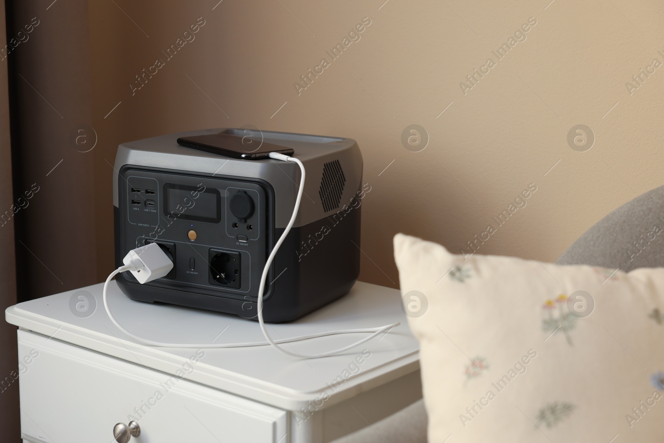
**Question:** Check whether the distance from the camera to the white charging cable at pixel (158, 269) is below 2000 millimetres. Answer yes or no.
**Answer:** Yes

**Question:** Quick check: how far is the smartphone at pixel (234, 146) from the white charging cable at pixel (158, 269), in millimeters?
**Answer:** 163

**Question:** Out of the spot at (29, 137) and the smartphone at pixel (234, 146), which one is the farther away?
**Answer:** spot at (29, 137)

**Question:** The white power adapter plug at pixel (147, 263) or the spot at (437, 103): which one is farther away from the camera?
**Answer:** spot at (437, 103)

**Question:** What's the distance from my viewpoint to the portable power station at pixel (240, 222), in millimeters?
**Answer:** 994

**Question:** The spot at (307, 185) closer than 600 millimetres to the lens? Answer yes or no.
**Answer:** No

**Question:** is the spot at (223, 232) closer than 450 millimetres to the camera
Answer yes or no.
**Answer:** No

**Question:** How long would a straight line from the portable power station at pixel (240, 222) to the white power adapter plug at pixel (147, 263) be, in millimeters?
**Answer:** 119

